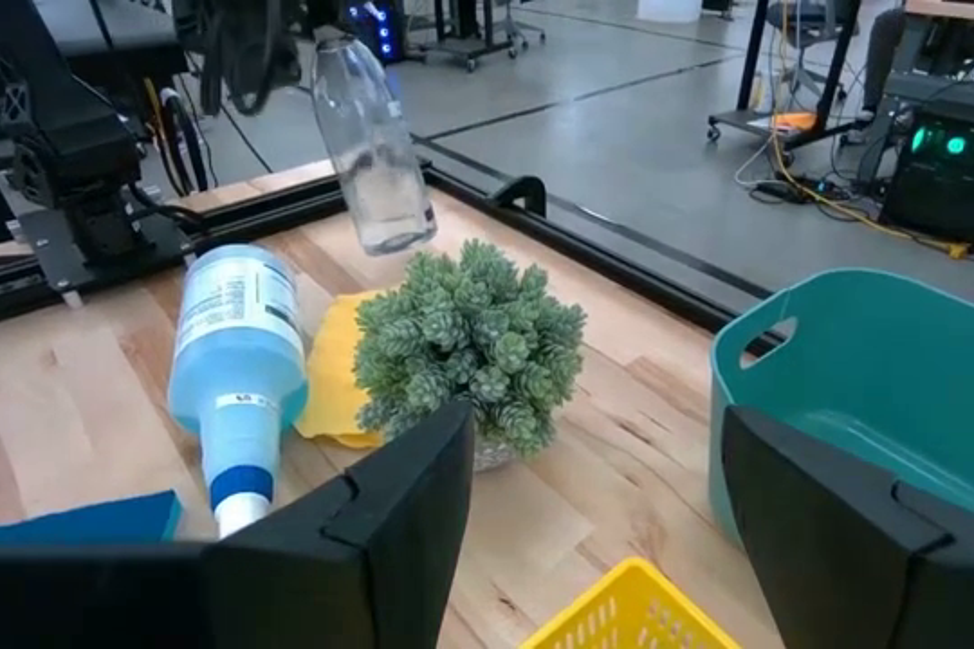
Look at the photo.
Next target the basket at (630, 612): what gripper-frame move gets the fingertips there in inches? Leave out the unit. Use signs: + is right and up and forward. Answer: (1.3, -7.2, 5.1)
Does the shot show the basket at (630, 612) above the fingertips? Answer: No.
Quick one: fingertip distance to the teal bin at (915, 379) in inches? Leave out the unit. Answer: 14.7
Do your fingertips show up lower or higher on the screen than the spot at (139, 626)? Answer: Higher.
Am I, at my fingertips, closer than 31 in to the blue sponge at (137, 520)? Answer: Yes.
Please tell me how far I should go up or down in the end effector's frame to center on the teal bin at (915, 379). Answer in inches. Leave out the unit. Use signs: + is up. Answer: -4.6
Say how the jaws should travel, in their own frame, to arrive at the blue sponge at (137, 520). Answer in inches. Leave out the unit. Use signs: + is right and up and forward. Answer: (-10.2, -7.1, 7.7)
